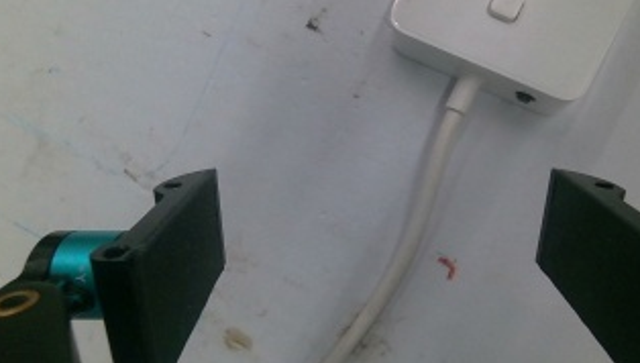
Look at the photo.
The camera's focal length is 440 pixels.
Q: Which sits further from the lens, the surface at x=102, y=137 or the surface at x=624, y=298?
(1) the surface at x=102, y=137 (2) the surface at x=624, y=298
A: (1)
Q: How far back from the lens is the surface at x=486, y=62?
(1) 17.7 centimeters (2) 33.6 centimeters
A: (1)
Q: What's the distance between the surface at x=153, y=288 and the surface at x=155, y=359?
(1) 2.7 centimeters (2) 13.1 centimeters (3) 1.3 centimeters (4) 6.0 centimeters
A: (3)
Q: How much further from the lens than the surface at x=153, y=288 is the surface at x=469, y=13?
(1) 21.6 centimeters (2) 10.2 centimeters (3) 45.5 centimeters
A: (2)
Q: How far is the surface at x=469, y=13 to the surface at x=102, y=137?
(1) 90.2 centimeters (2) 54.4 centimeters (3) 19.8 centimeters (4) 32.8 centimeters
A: (3)
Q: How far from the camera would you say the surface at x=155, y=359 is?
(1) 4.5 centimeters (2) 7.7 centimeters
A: (2)
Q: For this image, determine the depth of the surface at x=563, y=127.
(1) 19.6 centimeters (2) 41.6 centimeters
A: (1)
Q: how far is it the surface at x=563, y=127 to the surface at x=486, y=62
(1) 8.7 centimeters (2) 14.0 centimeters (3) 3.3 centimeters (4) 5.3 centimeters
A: (4)
